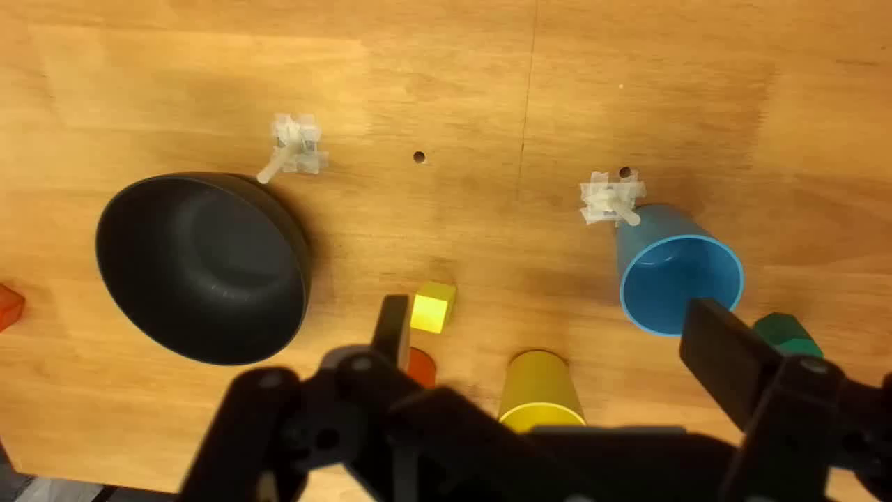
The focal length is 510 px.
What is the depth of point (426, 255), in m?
0.445
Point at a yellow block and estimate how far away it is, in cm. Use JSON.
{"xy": [433, 306], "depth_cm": 43.2}
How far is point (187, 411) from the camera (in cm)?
56.9
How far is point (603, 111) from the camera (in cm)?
37.3
